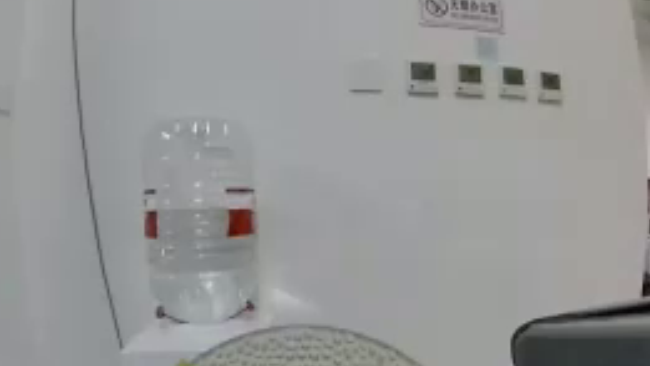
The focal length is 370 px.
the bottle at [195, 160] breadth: 23.6 cm.
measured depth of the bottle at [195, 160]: 75.6 cm.
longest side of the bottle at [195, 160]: 44.4 cm.
